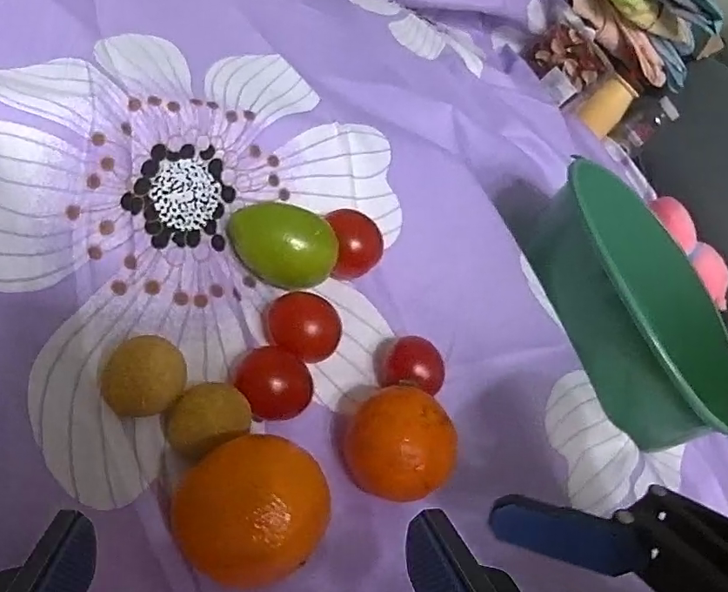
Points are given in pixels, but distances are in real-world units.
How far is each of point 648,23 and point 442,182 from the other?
693 millimetres

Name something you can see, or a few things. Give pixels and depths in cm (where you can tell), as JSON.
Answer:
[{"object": "green plastic bowl", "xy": [650, 318]}, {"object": "green oval fruit", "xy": [284, 242], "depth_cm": 21.2}, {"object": "tan longan", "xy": [210, 418], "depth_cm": 15.6}]

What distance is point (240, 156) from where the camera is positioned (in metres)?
0.233

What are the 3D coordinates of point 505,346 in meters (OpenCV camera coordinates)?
(0.073, 0.024, 0.268)

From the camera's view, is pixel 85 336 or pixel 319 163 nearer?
pixel 85 336

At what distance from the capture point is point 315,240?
0.217 meters

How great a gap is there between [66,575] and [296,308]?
13.4cm

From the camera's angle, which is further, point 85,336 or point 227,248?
point 227,248

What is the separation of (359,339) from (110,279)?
0.110 meters

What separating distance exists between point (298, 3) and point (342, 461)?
39.1 cm

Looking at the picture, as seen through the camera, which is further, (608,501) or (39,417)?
(608,501)

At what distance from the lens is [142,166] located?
20.0 centimetres

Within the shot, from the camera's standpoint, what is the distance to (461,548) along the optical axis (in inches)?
3.76

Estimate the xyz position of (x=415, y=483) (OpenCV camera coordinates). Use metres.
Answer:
(0.019, 0.064, 0.178)

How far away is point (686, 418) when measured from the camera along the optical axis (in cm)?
25.5

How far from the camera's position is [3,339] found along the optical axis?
0.125 meters

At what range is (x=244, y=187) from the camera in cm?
23.3

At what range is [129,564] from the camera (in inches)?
4.93
